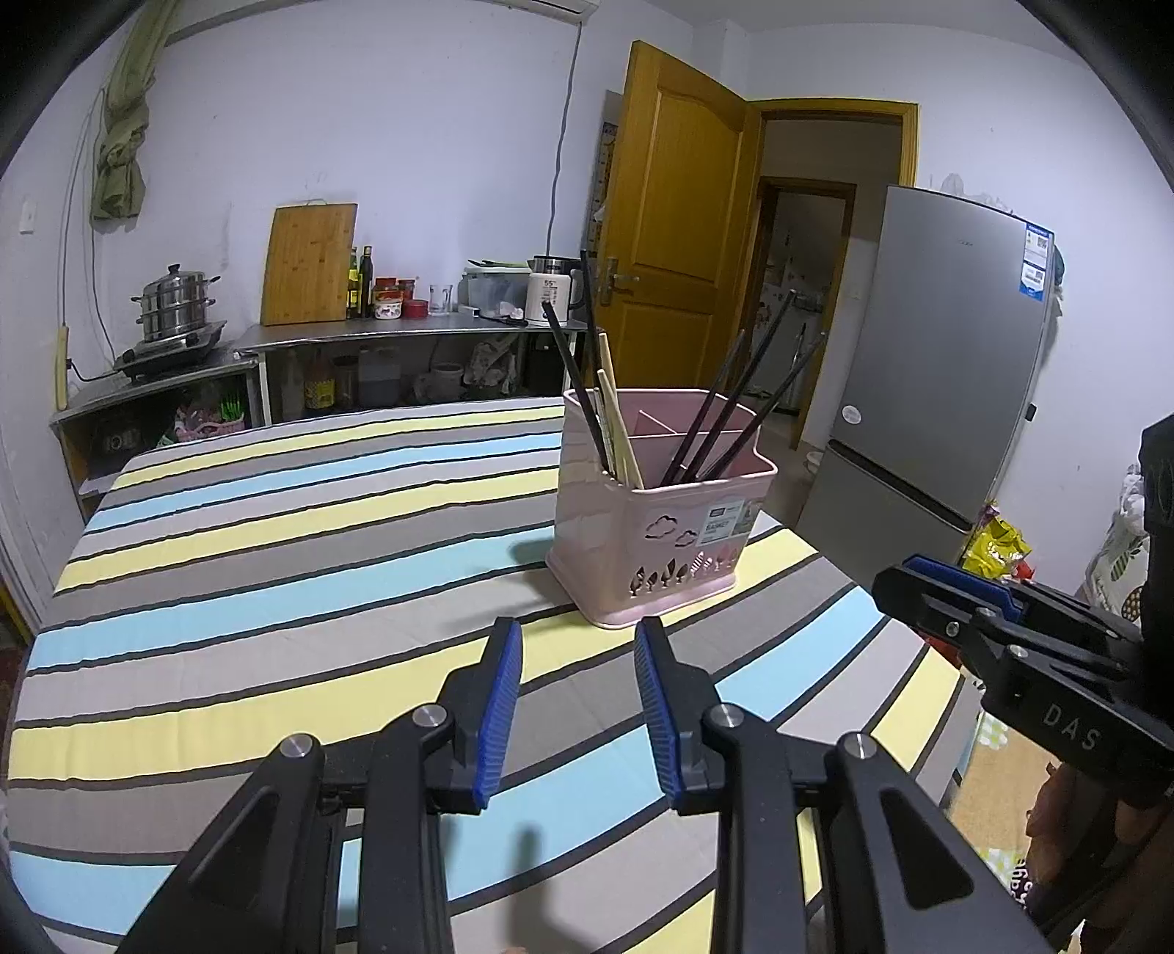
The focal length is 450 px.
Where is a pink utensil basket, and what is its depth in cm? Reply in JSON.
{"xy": [629, 555], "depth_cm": 28.4}
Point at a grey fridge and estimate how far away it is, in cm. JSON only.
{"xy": [935, 402], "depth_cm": 82.7}
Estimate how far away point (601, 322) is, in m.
1.581
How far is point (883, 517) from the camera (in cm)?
100.5
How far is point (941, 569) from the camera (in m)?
0.138
